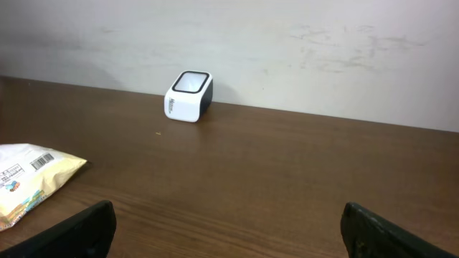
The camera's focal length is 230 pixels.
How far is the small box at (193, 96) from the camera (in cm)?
56.2
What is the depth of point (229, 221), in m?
0.302
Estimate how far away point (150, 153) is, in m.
0.435
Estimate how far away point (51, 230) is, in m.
0.067
